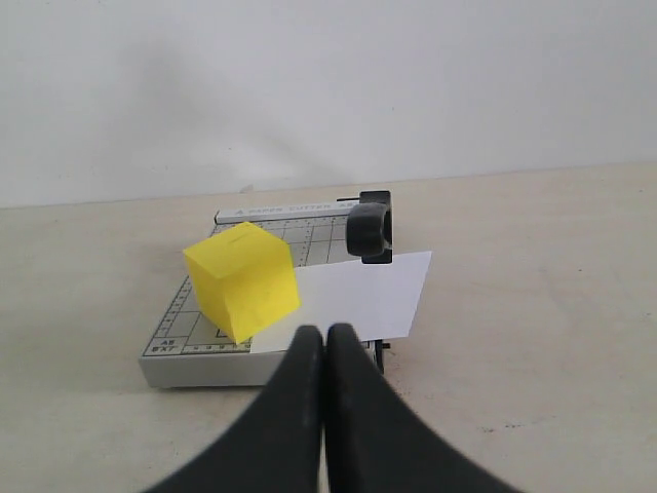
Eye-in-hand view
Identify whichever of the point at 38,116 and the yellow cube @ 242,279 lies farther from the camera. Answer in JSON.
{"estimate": "point at 38,116"}
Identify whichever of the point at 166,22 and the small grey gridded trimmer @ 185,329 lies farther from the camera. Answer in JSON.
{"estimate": "point at 166,22"}
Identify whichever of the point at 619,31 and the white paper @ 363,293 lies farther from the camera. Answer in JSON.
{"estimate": "point at 619,31"}
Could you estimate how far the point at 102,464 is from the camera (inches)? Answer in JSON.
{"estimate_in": 13.8}
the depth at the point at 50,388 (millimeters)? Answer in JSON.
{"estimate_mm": 425}
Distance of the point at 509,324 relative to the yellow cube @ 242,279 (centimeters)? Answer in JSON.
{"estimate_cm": 22.2}
